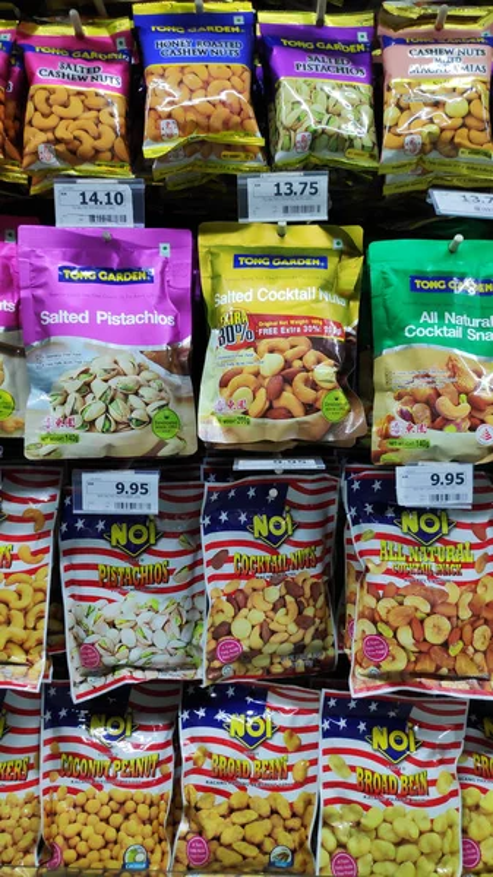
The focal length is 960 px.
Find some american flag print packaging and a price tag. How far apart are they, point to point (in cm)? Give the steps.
American flag print packaging: at (133, 594), depth ≈ 93.7 cm
Price tag: at (277, 465), depth ≈ 86.6 cm
Offset in the image plane ≈ 18.7 cm
Depth offset = 93.7 - 86.6 = 7.1 cm
Distance = sqrt(offset in the image plane^2 + depth offset^2) = sqrt(18.7^2 + 7.1^2) = 20.0 cm
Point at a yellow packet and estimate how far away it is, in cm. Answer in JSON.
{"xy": [281, 333], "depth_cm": 86.1}
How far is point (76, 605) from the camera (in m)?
0.936
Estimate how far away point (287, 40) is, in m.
0.873
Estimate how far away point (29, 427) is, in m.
0.860
